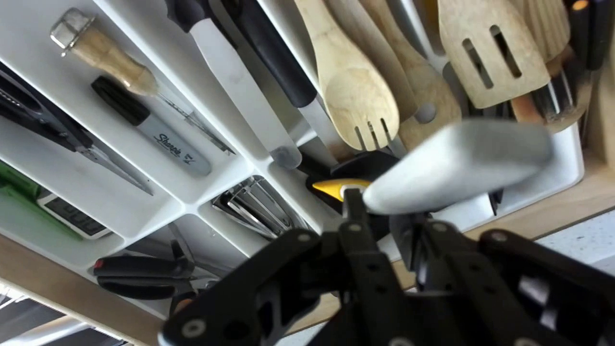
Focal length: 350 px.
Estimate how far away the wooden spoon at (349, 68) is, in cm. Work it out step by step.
True size ≈ 4.6 cm
Endpoints: (319, 84), (368, 58)
Size in the image = √((368 - 319)² + (84 - 58)²) = 55 px
Distance from the camera = focal length · true size / size in the image = 350 · 4.6 / 55 = 29.3 cm
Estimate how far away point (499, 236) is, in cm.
11.9
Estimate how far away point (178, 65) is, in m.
0.295
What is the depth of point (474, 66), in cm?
28.5
